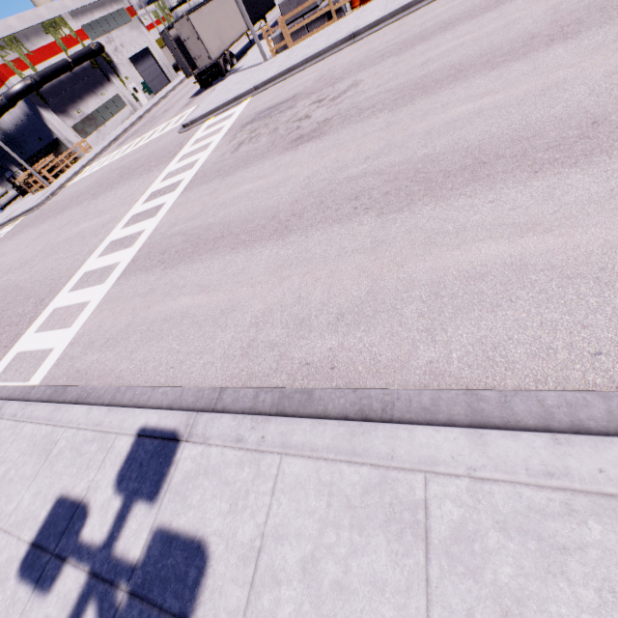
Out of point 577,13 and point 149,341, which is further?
point 577,13

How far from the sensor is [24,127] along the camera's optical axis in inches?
1275

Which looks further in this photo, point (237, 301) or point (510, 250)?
point (237, 301)

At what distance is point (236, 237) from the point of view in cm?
650

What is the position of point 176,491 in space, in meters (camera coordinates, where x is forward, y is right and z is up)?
(3.09, -1.33, -1.82)

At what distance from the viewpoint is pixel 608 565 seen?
1.66 metres

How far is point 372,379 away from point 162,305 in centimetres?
463

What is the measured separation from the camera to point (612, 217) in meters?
3.13

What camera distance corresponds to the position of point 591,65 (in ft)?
15.7

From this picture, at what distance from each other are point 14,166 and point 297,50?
134ft

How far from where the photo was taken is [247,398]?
12.0 ft

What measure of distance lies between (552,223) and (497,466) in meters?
2.77

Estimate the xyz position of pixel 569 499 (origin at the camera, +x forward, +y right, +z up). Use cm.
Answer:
(187, 157, -115)

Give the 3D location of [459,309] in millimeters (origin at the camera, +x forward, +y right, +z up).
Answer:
(3250, 1579, -5)

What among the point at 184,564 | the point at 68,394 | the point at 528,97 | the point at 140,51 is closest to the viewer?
the point at 184,564

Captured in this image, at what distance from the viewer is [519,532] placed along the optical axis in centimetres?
187

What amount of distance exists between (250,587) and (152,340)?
167 inches

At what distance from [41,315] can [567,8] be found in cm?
1460

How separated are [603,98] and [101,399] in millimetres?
8560

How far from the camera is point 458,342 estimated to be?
120 inches

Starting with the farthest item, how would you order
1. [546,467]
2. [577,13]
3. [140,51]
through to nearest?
[140,51] → [577,13] → [546,467]

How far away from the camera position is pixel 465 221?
3.96 m

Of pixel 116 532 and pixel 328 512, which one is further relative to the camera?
pixel 116 532
